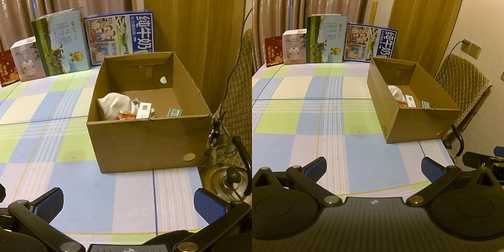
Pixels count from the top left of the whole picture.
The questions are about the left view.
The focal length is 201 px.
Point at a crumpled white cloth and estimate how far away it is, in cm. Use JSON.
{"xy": [113, 105], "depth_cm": 42.9}
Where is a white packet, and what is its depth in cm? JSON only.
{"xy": [144, 111], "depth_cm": 43.9}
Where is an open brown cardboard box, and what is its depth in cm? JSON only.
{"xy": [151, 144], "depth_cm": 35.4}
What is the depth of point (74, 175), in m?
0.42
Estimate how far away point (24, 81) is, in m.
0.82
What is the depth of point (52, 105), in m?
0.64
